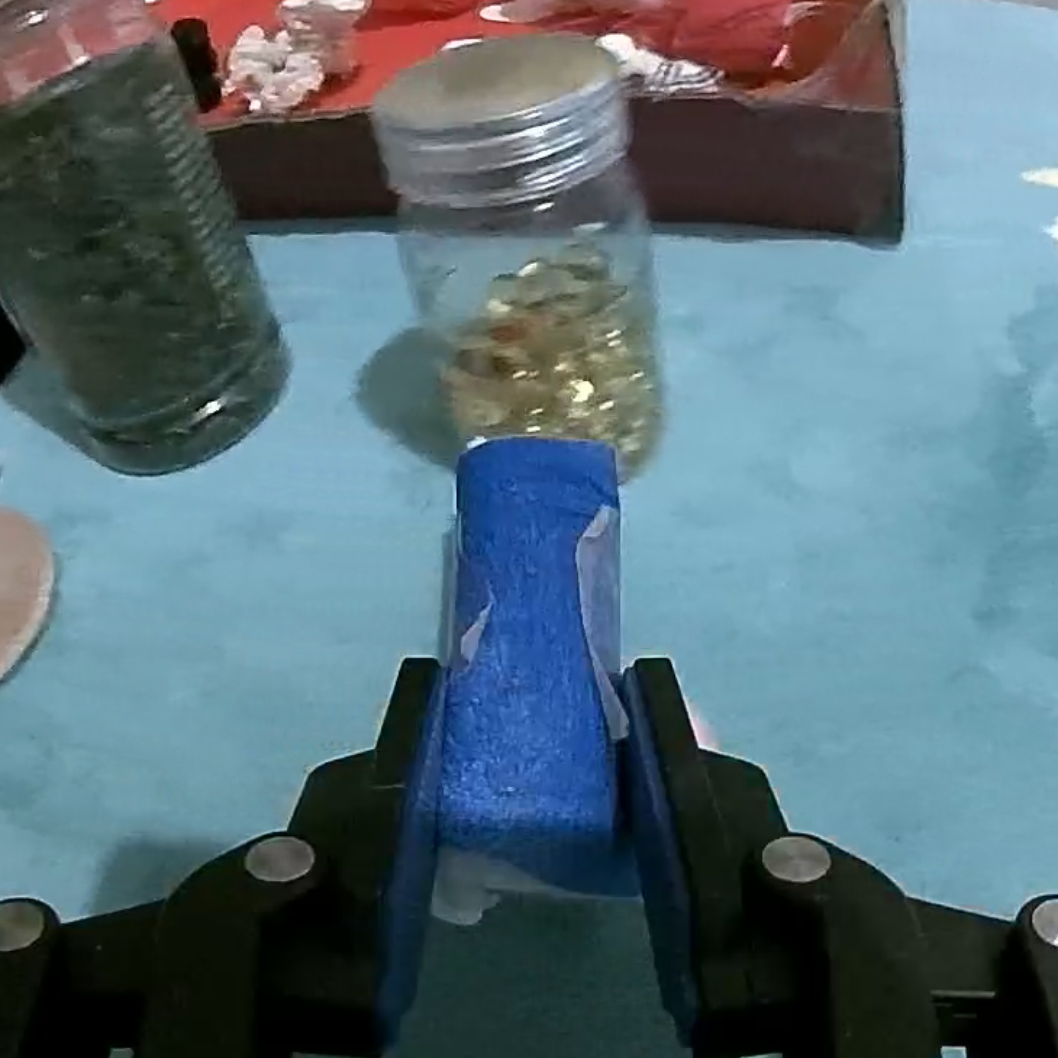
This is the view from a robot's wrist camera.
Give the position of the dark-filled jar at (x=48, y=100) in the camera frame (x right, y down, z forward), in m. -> (-0.086, -0.064, 0.135)
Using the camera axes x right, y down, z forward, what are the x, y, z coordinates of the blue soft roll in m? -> (0.001, 0.025, 0.116)
